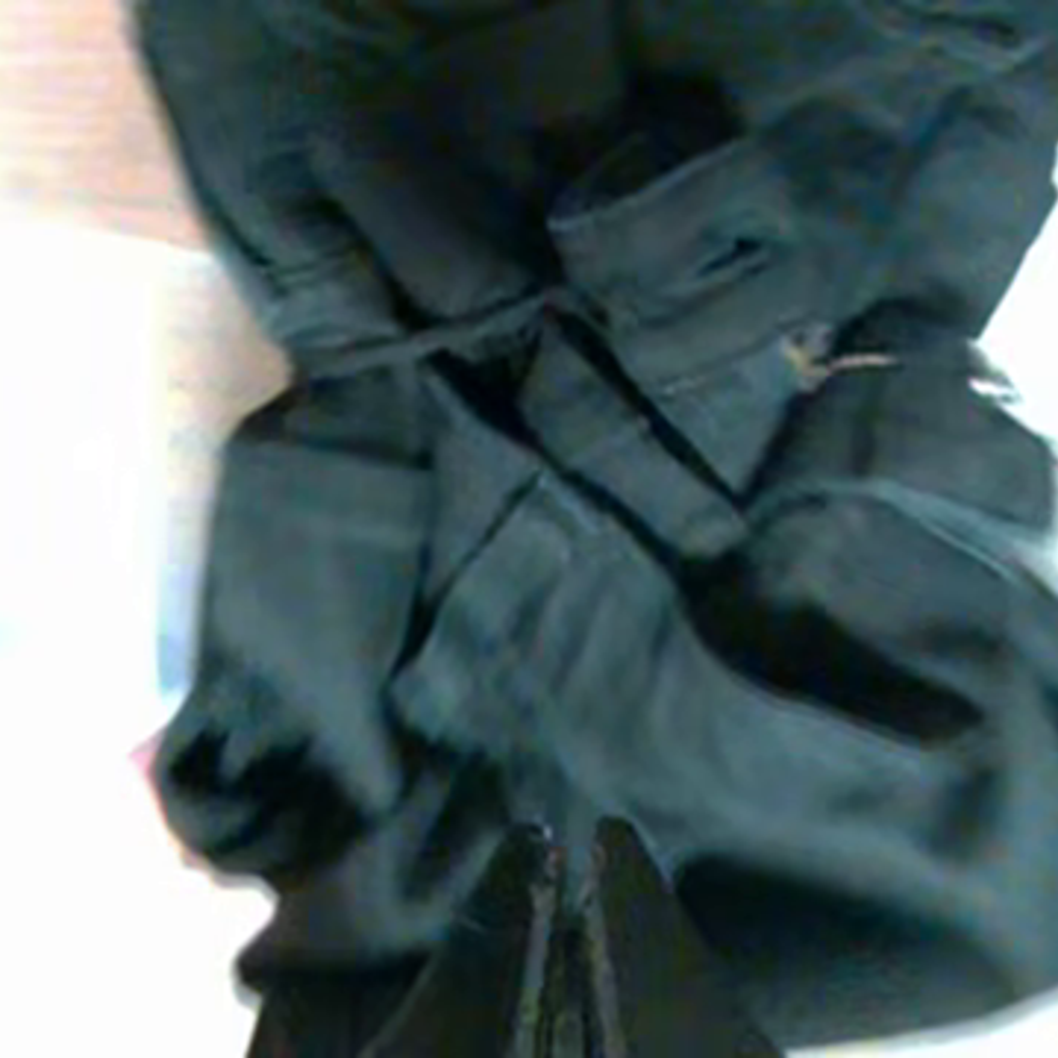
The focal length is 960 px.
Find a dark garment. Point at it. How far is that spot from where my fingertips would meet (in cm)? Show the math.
Where the fingertips would meet: pixel (541, 868), depth ~ 9.5 cm
Dark garment: pixel (633, 530), depth ~ 18.4 cm
Ahead = object depth - fingertip depth = 18.4 - 9.5 = 8.9 cm
Right of the fingertips ~ 1.7 cm
Down from the fingertips ~ -3.4 cm
Distance = sqrt(ahead**2 + right**2 + down**2) = sqrt(8.9**2 + 1.7**2 + (-3.4)**2) = 9.7 cm
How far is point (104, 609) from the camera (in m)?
0.250
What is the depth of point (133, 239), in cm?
24.1
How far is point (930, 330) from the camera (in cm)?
20.0
